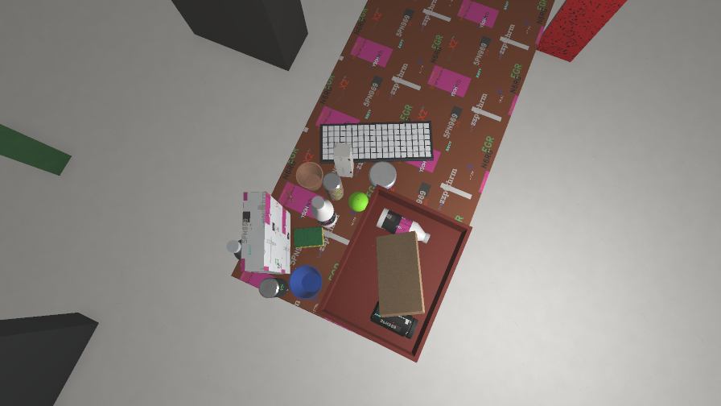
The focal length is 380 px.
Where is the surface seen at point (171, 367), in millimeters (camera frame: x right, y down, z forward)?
(-841, 734, 1683)

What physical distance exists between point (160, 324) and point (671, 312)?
2313 millimetres

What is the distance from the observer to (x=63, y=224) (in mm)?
1829

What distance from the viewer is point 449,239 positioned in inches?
44.80

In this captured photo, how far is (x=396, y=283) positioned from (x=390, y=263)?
2.33 inches

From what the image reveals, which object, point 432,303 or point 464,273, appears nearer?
point 432,303

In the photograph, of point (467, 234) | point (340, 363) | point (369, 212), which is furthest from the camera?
point (340, 363)

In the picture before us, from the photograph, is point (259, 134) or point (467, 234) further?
point (259, 134)

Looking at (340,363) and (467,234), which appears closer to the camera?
(467,234)

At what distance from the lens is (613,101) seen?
1917mm

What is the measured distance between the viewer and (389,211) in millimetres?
1108

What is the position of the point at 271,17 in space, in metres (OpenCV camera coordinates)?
(-0.377, -0.786, 1.600)

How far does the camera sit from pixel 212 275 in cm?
176.5

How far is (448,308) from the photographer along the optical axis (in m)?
1.717

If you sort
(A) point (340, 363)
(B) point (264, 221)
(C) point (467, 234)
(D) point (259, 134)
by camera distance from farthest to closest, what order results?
1. (D) point (259, 134)
2. (A) point (340, 363)
3. (C) point (467, 234)
4. (B) point (264, 221)

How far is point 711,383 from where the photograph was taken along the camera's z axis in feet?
5.358

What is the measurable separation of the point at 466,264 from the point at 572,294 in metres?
0.493

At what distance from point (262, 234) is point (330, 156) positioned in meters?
0.410

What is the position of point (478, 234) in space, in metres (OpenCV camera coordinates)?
(0.558, 0.147, 1.786)

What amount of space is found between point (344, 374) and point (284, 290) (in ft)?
2.628

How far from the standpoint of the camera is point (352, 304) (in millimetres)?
1103

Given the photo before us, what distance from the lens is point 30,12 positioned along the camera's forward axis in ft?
6.841

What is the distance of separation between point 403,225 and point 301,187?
344 millimetres
